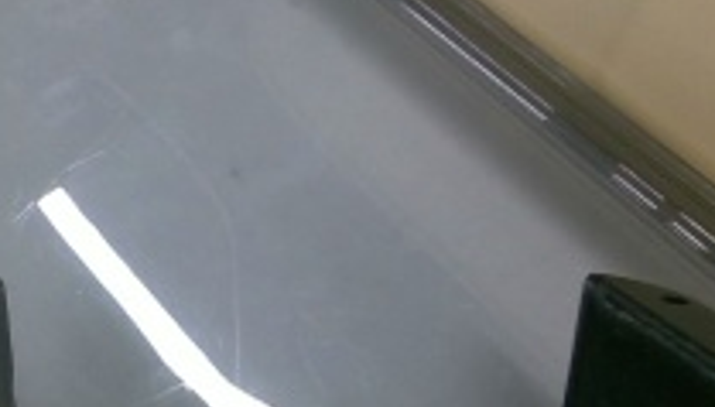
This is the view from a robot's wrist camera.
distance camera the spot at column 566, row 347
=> 11.9 cm.
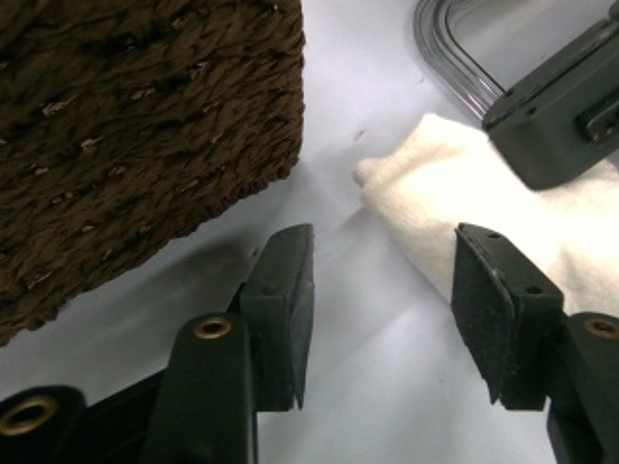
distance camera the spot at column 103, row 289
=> 12.2 cm.
